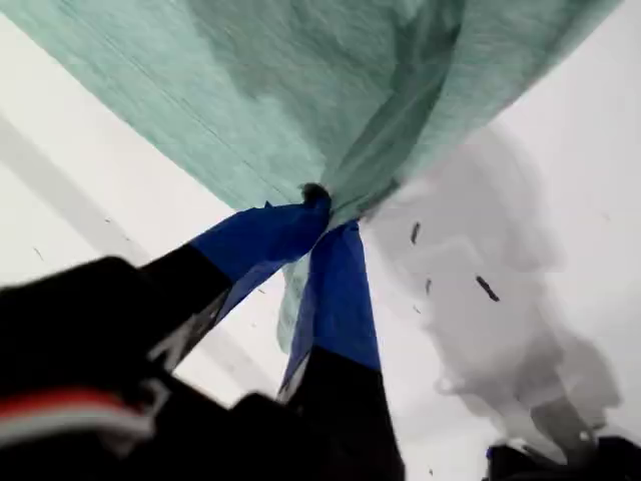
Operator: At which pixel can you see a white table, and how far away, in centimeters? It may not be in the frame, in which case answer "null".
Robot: (560, 151), 17cm
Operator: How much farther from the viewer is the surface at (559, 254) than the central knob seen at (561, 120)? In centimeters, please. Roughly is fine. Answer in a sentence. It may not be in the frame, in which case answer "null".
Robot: null
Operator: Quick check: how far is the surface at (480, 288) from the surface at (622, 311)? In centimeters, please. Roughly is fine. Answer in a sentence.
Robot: I'd say 5cm.
